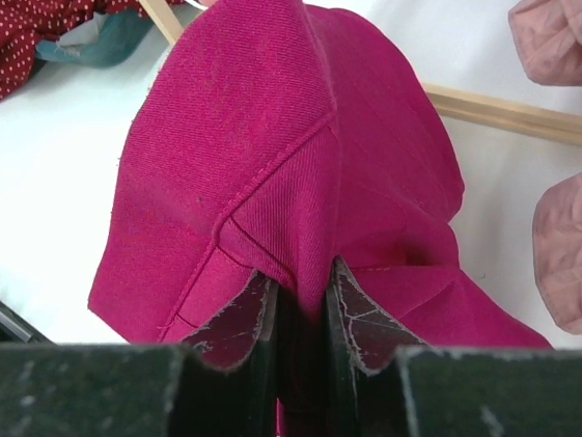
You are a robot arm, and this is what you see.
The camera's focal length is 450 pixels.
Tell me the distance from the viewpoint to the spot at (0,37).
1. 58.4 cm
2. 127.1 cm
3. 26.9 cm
1.

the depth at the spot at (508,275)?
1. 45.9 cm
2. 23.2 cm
1.

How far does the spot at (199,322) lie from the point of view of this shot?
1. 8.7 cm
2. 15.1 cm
2.

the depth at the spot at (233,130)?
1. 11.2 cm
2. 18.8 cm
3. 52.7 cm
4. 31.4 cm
1.

